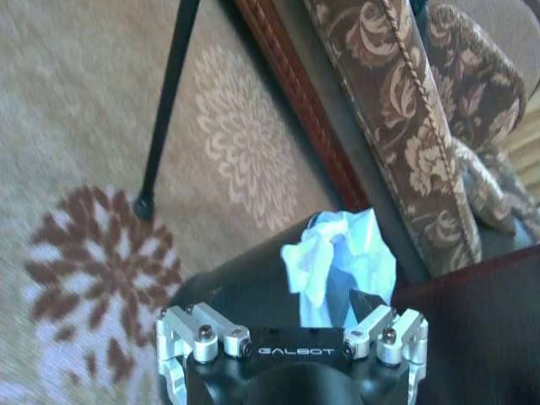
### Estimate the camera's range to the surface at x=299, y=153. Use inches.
40.2

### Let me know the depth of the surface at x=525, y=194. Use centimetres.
132.3

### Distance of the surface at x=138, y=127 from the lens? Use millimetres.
493

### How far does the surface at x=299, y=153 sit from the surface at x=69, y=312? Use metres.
0.806

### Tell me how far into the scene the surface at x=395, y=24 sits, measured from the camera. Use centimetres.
70.8

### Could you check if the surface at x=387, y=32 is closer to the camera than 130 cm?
yes

